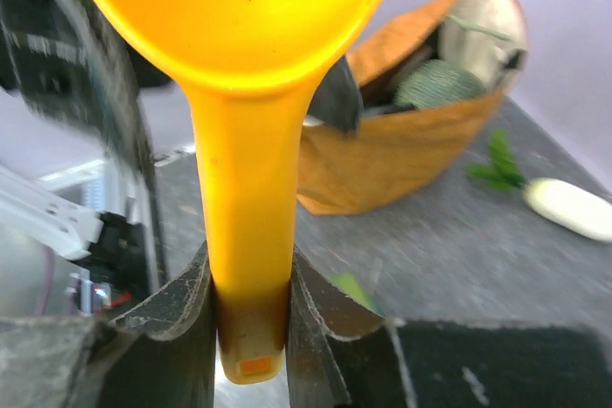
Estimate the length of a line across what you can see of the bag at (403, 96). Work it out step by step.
Real size ≈ 20.3 cm
Edges: (356, 49), (460, 153)
Apparent size = √((460 − 356)² + (153 − 49)²) = 147 px
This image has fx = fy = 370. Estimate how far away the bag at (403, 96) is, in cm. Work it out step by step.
Distance from the camera = focal length × real size / apparent size = 370 × 20.3 / 147 = 51.1 cm
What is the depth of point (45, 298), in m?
0.640
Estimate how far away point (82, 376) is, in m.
0.034
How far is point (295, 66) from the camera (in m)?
0.068
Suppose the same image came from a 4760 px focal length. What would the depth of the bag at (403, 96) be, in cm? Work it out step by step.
Distance from the camera = focal length × real size / apparent size = 4760 × 20.3 / 147 = 657.3 cm
